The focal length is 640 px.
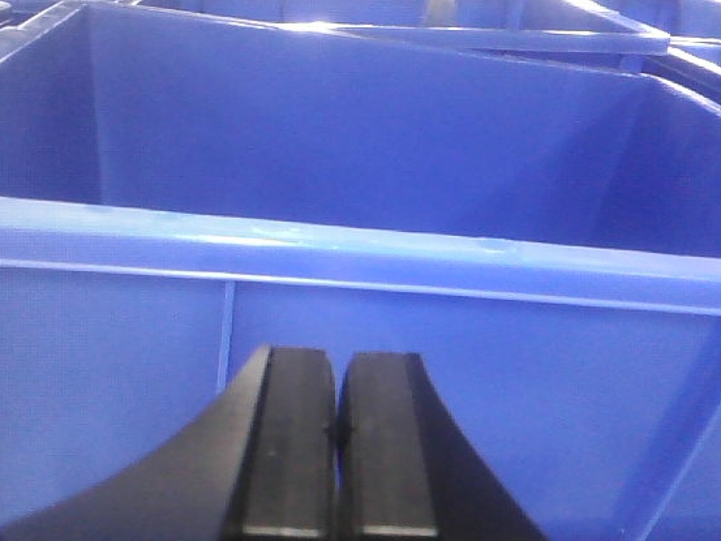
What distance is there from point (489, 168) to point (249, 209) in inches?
8.07

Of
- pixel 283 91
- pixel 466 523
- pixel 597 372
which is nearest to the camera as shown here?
pixel 466 523

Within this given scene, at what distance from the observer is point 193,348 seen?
8.83 inches

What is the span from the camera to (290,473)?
8.2 cm

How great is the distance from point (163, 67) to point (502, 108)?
0.887ft

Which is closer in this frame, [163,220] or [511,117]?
[163,220]

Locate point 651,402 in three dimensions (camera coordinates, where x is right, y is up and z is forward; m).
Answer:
(0.115, -0.052, 0.266)

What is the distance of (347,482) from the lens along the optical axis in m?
0.082

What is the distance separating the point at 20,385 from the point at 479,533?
20.6 centimetres

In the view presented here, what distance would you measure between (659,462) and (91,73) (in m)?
0.447

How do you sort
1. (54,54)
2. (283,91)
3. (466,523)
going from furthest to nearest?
(283,91) > (54,54) > (466,523)

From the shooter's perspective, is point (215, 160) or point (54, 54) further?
point (215, 160)

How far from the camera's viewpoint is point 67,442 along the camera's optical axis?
0.829 ft

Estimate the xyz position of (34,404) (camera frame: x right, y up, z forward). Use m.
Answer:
(-0.120, -0.050, 0.236)

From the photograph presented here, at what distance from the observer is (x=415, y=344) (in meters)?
0.232

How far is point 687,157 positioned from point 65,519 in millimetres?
496

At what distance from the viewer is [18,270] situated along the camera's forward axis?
7.87 inches

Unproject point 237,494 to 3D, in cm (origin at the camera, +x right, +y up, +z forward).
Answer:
(-1.4, -2.5, 7.2)

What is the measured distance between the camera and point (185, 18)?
46.3 cm

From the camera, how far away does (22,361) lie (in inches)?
8.57

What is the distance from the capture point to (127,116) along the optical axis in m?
0.508

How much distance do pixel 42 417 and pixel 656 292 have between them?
0.228m
